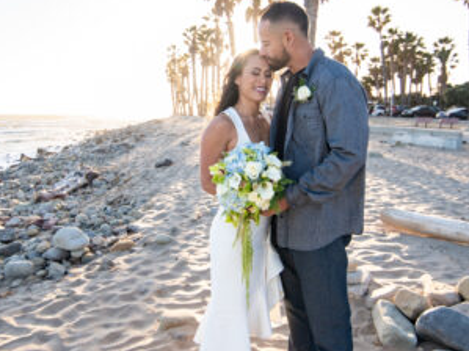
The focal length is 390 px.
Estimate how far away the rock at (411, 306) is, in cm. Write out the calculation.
Edge pixels: (397, 289), (421, 313)
Physical size: about 30.0 cm
Size in the image = sqrt((421 - 397)^2 + (313 - 289)^2) = 34 px
Distance = focal length * physical size / size in the image = 390 * 30.0 / 34 = 344.1 cm
